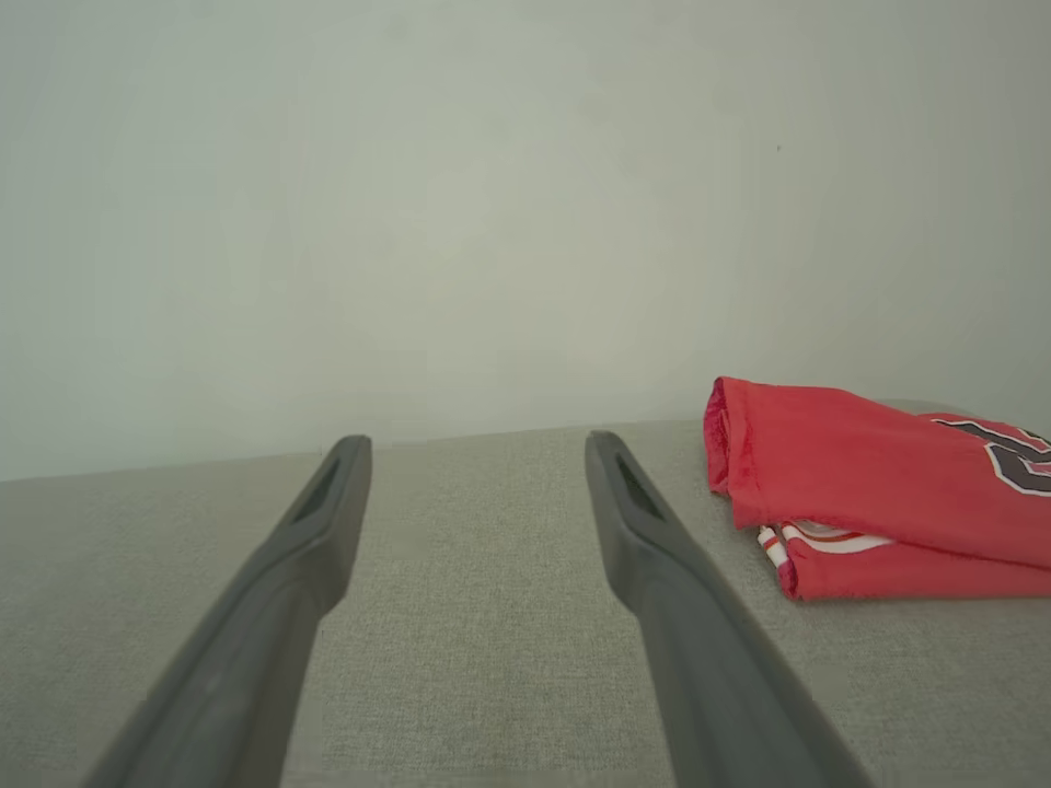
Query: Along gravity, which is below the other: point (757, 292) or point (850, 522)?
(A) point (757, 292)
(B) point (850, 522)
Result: (B) point (850, 522)
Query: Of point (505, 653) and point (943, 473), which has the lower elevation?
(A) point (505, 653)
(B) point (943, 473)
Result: (A) point (505, 653)
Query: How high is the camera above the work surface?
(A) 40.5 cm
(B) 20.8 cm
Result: (B) 20.8 cm
